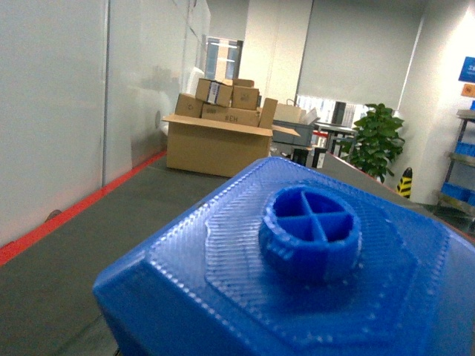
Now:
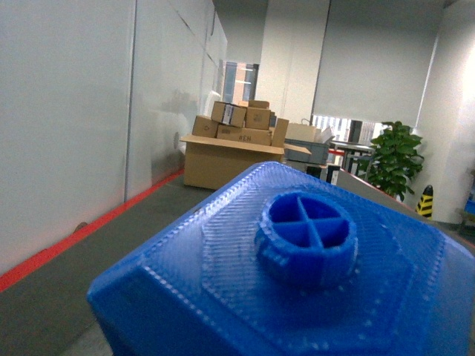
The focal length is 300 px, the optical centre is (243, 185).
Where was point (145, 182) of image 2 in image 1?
[124, 164]
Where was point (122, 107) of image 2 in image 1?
[98, 82]
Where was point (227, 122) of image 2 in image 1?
[212, 101]
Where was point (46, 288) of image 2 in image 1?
[13, 287]
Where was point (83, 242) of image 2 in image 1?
[57, 233]
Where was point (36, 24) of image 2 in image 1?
out of view
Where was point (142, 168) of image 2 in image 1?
[121, 150]
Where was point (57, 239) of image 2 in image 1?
[27, 229]
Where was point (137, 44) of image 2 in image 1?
[113, 11]
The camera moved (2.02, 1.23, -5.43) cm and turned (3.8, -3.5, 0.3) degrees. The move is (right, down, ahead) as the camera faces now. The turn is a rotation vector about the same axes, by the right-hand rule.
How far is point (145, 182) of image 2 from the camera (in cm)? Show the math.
Match in image 1: (124, 164)
Lens distortion: small
With the camera's turn undone = (124, 164) rotated by (-3.8, 3.5, -0.3) degrees = (145, 185)
Disparity in y = 185 - 182 = 3 px, too small to triangulate
Estimated depth ≈ 132.4 cm
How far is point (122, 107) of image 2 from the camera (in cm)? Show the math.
Match in image 1: (98, 82)
Lens distortion: small
With the camera's turn undone = (98, 82) rotated by (-3.8, 3.5, -0.3) degrees = (122, 107)
Disparity in x = 122 - 122 = 0 px, too small to triangulate
Estimated depth ≈ 101.8 cm
